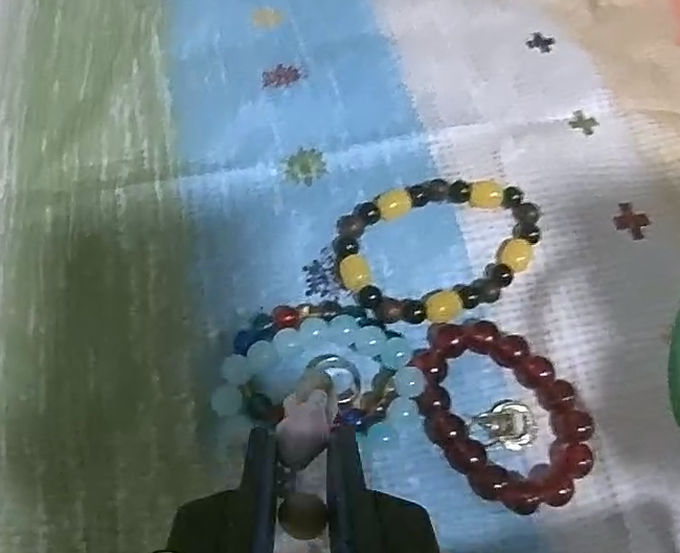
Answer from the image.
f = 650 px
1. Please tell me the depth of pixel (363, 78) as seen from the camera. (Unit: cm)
31.6 cm or so.
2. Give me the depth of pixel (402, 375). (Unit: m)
Its depth is about 0.240 m.
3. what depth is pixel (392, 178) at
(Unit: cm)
Close to 28.6 cm.
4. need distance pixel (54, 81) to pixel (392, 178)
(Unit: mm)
189 mm
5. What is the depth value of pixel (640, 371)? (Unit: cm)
Its depth is about 24.3 cm.
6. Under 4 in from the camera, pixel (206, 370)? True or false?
false
